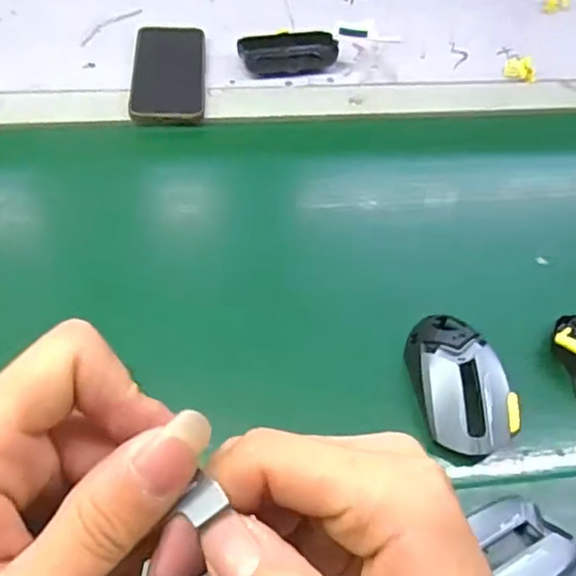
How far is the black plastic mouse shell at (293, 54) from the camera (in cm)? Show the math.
Edge pixels: (239, 57), (338, 50)
Real span across the line of sight ~ 11.3 cm
Apparent span = sqrt((338 - 239)**2 + (57 - 50)**2) = 99 px
Focal length ~ 630 px
Depth = focal length * real span / apparent span = 630 * 11.3 / 99 = 71.9 cm
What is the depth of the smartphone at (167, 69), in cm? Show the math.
Edge pixels: (165, 26), (165, 123)
Real span across the line of sight ~ 10.6 cm
Apparent span = 123 - 26 = 97 px
Depth = focal length * real span / apparent span = 630 * 10.6 / 97 = 68.8 cm
